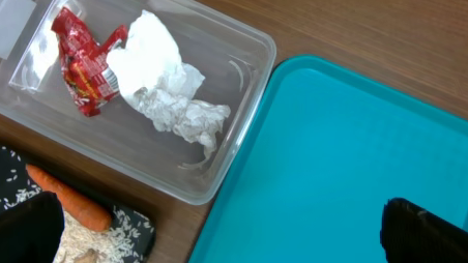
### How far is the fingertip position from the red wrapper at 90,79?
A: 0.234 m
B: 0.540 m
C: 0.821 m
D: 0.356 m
D

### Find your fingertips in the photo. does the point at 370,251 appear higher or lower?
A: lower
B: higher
A

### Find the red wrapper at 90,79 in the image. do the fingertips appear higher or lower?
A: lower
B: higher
A

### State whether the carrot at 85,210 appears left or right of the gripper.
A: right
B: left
B

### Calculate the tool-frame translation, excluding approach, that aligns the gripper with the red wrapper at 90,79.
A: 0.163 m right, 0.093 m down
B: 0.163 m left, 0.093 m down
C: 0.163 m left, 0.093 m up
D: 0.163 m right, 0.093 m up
B

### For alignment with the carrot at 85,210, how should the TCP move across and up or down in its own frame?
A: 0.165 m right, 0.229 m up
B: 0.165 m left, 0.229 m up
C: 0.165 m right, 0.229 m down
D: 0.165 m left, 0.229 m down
D

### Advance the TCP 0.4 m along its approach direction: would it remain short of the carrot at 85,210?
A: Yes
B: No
B

